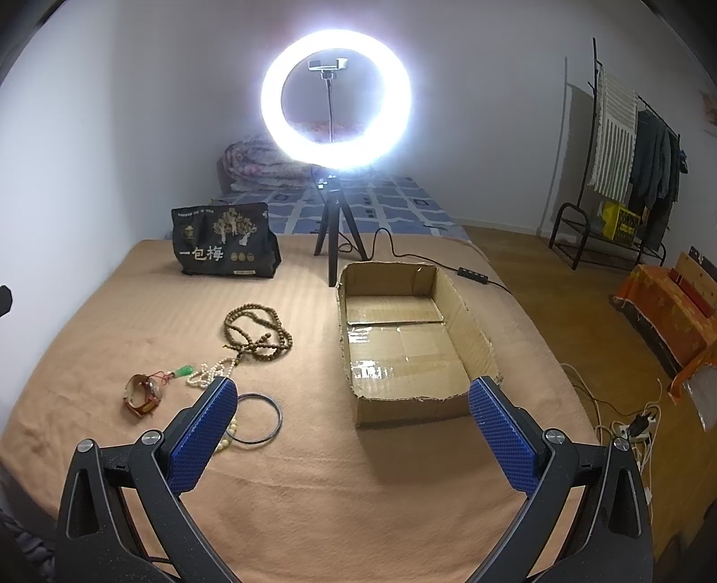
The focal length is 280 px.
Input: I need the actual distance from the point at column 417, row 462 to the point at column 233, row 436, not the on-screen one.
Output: 20.1 cm
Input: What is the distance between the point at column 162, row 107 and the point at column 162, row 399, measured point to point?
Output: 91.3 cm
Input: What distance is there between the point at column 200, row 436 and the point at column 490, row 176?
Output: 202.2 cm
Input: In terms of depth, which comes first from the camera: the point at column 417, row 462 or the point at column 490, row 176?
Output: the point at column 417, row 462
